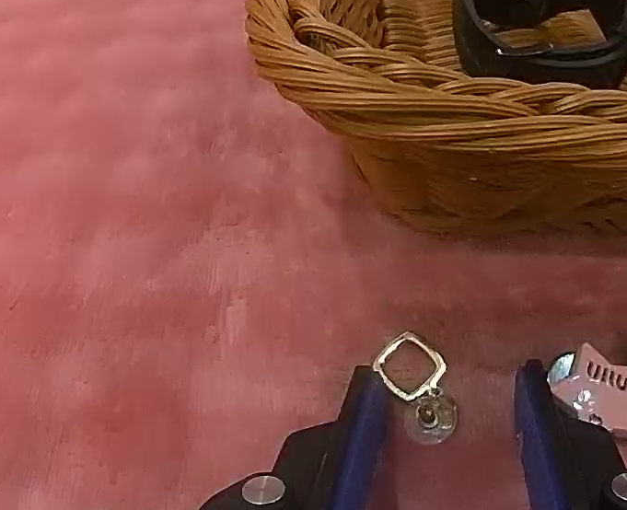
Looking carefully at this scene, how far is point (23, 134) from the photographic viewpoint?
0.173 m

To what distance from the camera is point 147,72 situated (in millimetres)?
192

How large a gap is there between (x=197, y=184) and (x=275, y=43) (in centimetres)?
7.1

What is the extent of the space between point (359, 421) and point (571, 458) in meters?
0.036

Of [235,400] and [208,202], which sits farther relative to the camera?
[208,202]

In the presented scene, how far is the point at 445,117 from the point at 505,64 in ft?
0.233

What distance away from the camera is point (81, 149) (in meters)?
0.167

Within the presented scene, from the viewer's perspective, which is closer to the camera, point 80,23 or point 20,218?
point 20,218

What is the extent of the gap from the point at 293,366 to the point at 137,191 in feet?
0.230

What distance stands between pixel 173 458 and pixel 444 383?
0.061 metres

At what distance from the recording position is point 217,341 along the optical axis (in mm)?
128

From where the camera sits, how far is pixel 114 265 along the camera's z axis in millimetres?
141

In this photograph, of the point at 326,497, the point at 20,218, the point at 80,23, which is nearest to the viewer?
the point at 326,497

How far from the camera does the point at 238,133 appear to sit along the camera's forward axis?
6.72 inches

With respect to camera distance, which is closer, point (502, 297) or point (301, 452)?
point (301, 452)

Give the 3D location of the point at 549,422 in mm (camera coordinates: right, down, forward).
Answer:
(40, 30, 89)

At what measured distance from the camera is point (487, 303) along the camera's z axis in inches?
5.22

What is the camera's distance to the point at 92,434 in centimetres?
11.3

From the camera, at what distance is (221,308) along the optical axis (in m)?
0.133

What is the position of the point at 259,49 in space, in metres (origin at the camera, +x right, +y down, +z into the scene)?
(-0.011, -0.036, 0.096)

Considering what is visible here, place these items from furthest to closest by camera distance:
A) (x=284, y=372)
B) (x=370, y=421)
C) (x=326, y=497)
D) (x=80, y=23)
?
(x=80, y=23) > (x=284, y=372) > (x=370, y=421) > (x=326, y=497)

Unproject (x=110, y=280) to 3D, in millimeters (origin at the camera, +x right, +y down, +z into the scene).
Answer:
(-52, 6, 138)

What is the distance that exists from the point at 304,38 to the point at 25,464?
105 millimetres
